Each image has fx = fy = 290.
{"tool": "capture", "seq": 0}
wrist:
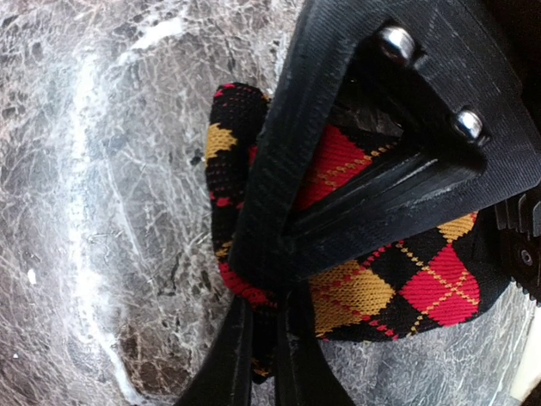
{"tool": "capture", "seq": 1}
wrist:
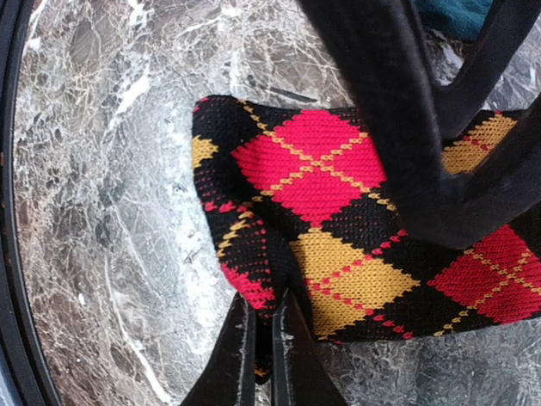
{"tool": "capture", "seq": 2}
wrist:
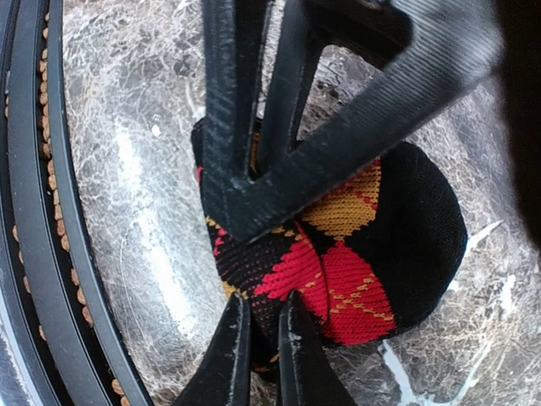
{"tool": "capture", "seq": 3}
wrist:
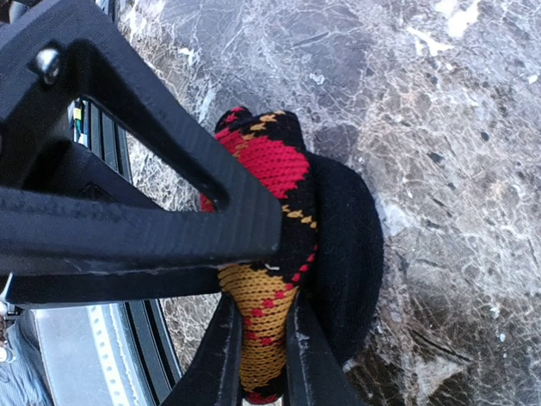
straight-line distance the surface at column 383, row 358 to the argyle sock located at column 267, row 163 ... 72 millimetres.
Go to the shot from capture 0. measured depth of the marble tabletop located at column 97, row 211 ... 79 millimetres.
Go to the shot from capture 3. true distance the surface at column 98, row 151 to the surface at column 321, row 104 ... 222 millimetres.
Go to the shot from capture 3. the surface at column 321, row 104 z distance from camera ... 106 millimetres.
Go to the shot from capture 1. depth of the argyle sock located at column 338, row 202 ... 88 millimetres.
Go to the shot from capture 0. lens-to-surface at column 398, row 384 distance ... 120 millimetres.
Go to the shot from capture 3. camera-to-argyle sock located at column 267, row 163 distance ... 76 millimetres.
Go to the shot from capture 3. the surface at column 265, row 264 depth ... 72 millimetres.
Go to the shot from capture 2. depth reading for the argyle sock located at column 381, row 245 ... 99 millimetres.
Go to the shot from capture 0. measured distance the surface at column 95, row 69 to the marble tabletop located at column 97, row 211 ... 46 millimetres.
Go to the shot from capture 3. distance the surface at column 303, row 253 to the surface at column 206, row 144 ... 36 millimetres.
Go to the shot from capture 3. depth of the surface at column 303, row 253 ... 74 millimetres.
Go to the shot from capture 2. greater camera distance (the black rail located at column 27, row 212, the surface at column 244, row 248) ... The black rail located at column 27, row 212.
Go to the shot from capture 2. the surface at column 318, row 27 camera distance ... 79 millimetres.
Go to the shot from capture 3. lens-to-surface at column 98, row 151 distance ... 238 millimetres.
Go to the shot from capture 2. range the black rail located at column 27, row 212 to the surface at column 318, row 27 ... 141 millimetres.
